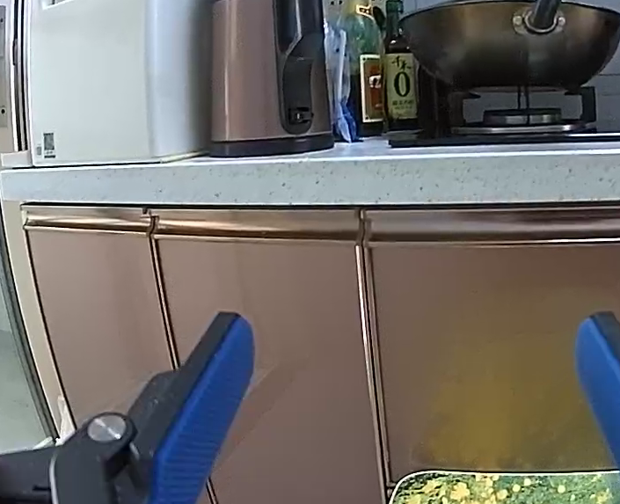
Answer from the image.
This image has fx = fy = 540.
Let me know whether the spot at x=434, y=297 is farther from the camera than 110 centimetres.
No

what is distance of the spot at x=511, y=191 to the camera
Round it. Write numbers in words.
Forty-five centimetres

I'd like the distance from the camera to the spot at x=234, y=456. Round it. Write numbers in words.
Sixty-eight centimetres

